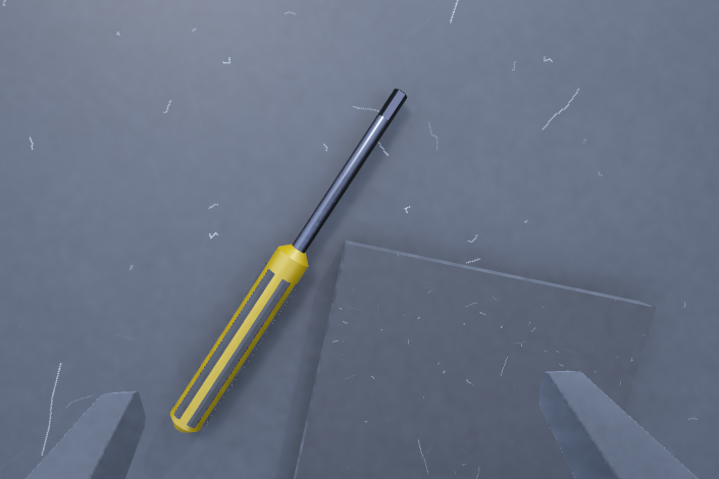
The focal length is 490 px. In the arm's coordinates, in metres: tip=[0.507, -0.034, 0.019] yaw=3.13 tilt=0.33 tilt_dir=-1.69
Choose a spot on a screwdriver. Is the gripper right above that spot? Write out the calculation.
Screwdriver: pixel (267, 295)
Where the gripper would land: (326, 284)
Offset right in the image ≈ -0.019 m
Offset up in the image ≈ 0.001 m
Image right, in the arm's axes = (cos(yaw), sin(yaw)) = (cos(3.13), sin(3.13)) = (-1.000, 0.012)
Image up, in the arm's axes = (-sin(yaw), cos(yaw)) = (-0.012, -1.000)
Move = offset right × image right + offset up × image up = -0.019 × (-1.000, 0.012) + 0.001 × (-0.012, -1.000) = (0.019, -0.001) m
Goal = tip + move = (0.507, -0.034) + (0.019, -0.001) = (0.526, -0.035) m
Distance to move = √(0.019² + (-0.001)²) = 0.019 m
Lined up (within 0.02 m)? 0.019 < 0.02, so yes
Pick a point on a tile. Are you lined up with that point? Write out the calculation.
Tile: pixel (454, 372)
Where the gripper would land: (326, 284)
Offset right in the image ≈ 0.042 m
Offset up in the image ≈ -0.031 m
Image right, in the arm's axes = (cos(yaw), sin(yaw)) = (cos(3.13), sin(3.13)) = (-1.000, 0.012)
Image up, in the arm's axes = (-sin(yaw), cos(yaw)) = (-0.012, -1.000)
Move = offset right × image right + offset up × image up = 0.042 × (-1.000, 0.012) + (-0.031) × (-0.012, -1.000) = (-0.042, 0.032) m
Goal = tip + move = (0.507, -0.034) + (-0.042, 0.032) = (0.465, -0.002) m
Distance to move = √((-0.042)² + 0.032²) = 0.053 m
Lined up (within 0.02 m)? 0.053 ≥ 0.02, so no
